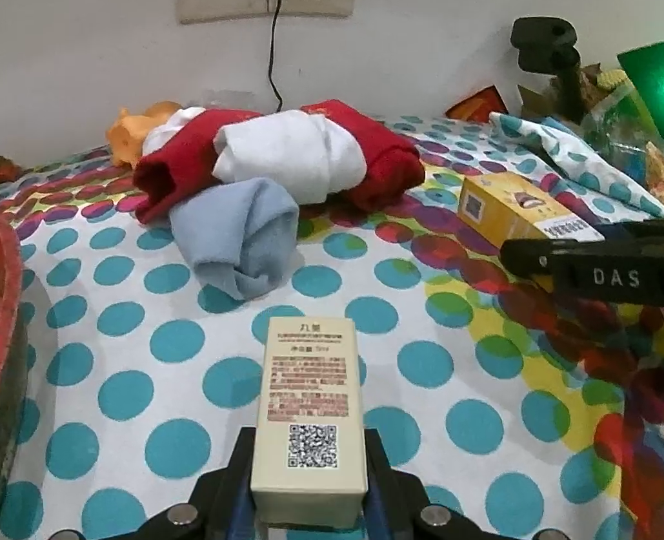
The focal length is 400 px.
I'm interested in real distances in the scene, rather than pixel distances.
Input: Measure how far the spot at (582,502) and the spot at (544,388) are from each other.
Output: 6 centimeters
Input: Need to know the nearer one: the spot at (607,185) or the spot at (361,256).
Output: the spot at (361,256)
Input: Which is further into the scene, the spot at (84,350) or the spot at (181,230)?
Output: the spot at (181,230)
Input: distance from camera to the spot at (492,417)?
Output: 14 centimeters
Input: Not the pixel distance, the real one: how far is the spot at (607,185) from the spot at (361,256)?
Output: 28 centimeters
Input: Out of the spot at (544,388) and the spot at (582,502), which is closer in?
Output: the spot at (582,502)
